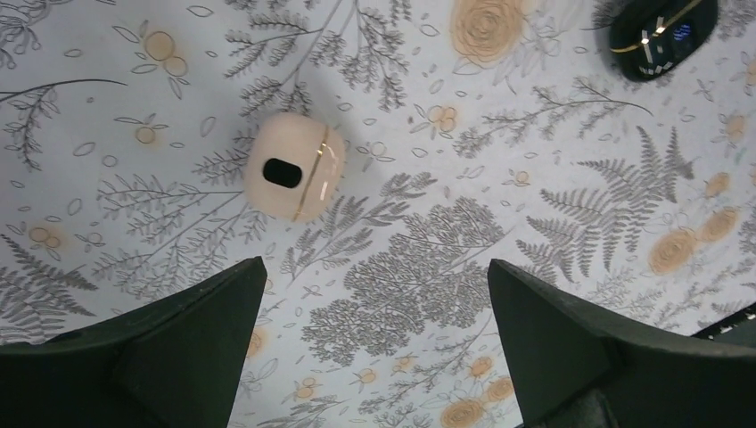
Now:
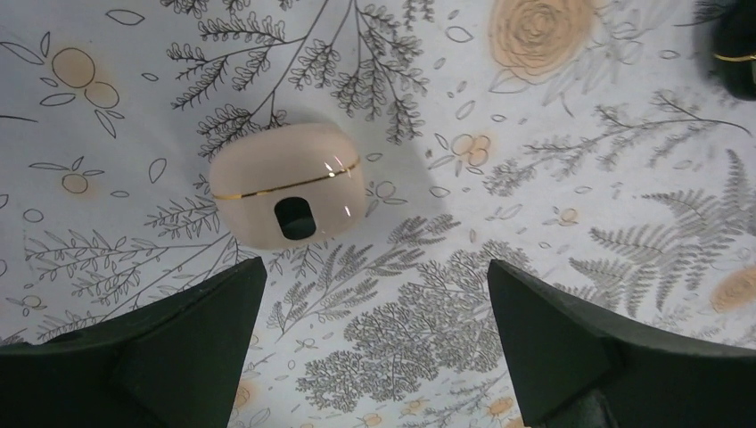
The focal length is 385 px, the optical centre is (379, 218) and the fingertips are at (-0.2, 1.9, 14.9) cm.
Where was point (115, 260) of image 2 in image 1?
[165, 203]
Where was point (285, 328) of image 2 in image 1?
[295, 274]
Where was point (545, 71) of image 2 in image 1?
[492, 59]
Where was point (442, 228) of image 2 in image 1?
[423, 184]
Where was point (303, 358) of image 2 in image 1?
[309, 305]
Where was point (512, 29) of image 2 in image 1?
[466, 28]
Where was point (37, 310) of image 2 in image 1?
[97, 247]
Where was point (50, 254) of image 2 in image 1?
[116, 195]
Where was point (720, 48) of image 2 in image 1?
[613, 44]
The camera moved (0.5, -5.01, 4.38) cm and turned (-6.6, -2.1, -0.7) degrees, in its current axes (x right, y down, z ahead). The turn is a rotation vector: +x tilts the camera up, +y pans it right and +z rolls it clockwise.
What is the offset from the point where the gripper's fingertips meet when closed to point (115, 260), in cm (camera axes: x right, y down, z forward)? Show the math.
In image 1: (165, 203)
Lens distortion: small
Without the rotation = (165, 203) rotated by (6.6, 2.1, 0.7) degrees = (181, 156)
Disparity in y = 156 − 260 = -104 px
Pixels from centre = 156 − 218 = -62 px
Depth = (focal length × move down − pixels from centre × move ahead) ÷ disparity = (385 × (-5.01) − (-62) × 4.38) ÷ (-104) = (-1928.85 − (-271.56)) ÷ (-104) = -1657.29 ÷ (-104) = 15.9 cm
Right of the camera = (x − centre x) × depth ÷ focal length = (115 − 379) × 15.9 ÷ 385 = -10.9 cm
Down from the camera = (y − centre y) × depth ÷ focal length = (260 − 218) × 15.9 ÷ 385 = 1.7 cm
From the fingertips = (right, down, depth) − fingertips = (-10.9, 1.7, 15.9) − (-0.2, 1.9, 14.9) = (-10.7, -0.2, 1.0) cm
Between the fingers? no
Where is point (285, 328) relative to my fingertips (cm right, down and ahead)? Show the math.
In image 1: (295, 274)
Lens distortion: small
Without the rotation = (295, 274) rotated by (6.6, 2.1, 0.7) degrees = (310, 228)
Disparity in y = 228 − 328 = -100 px
Pixels from centre = 228 − 218 = 10 px
Depth = (focal length × move down − pixels from centre × move ahead) ÷ disparity = (385 × (-5.01) − 10 × 4.38) ÷ (-100) = (-1928.85 − 43.8) ÷ (-100) = -1972.65 ÷ (-100) = 19.7 cm
Right of the camera = (x − centre x) × depth ÷ focal length = (285 − 379) × 19.7 ÷ 385 = -4.8 cm
Down from the camera = (y − centre y) × depth ÷ focal length = (328 − 218) × 19.7 ÷ 385 = 5.6 cm
From the fingertips = (right, down, depth) − fingertips = (-4.8, 5.6, 19.7) − (-0.2, 1.9, 14.9) = (-4.6, 3.7, 4.8) cm
Between the fingers? no
